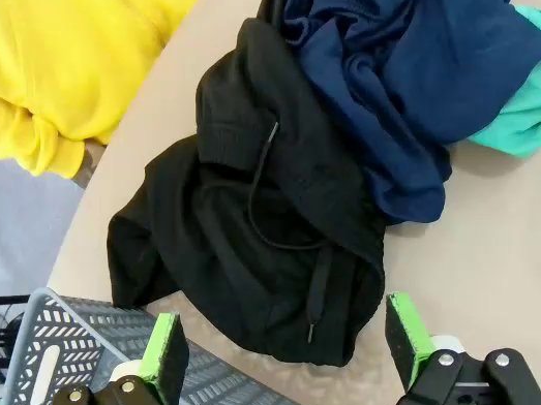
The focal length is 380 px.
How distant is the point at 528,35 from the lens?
0.223m

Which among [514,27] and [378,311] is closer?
[514,27]

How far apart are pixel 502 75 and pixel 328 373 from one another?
0.289 metres

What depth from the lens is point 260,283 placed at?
0.957ft

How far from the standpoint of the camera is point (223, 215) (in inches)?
12.28

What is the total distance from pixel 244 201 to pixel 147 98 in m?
0.221

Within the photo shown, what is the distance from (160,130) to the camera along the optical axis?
416 mm

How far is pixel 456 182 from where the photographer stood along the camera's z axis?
1.045 feet

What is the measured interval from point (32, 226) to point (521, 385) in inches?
77.84

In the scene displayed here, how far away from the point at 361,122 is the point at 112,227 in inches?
10.33

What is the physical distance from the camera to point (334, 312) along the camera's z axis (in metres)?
0.290

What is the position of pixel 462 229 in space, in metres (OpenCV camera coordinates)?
(0.174, 0.025, 0.308)

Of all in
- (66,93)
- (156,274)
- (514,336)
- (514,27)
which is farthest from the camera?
(66,93)

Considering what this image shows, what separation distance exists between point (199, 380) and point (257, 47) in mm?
262

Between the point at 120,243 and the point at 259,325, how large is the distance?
0.167 meters

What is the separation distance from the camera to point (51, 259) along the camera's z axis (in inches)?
60.06

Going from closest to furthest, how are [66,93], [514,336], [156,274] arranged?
[514,336] → [156,274] → [66,93]

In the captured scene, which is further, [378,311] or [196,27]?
[196,27]

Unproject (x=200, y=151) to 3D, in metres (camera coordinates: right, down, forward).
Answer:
(-0.060, -0.043, 0.312)

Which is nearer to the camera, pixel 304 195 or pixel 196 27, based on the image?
pixel 304 195

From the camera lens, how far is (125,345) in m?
0.252

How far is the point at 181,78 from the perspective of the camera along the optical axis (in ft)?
1.396

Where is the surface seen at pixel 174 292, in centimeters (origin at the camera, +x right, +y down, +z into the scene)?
(-9.9, 9.2, 36.9)
